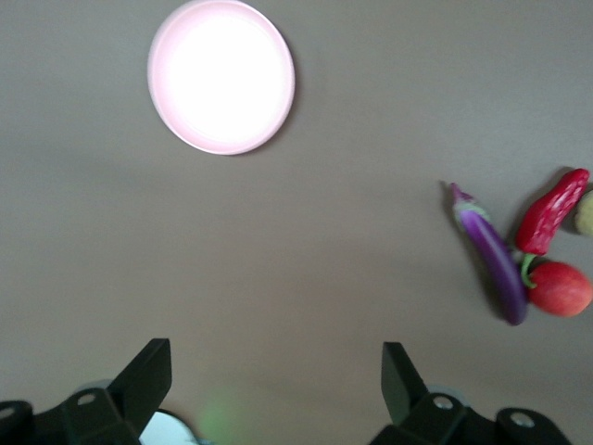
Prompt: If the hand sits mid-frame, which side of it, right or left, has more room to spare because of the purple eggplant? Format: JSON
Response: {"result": "left"}

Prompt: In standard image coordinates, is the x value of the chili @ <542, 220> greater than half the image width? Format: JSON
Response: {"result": "yes"}

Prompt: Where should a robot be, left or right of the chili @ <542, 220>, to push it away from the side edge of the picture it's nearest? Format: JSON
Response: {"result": "right"}

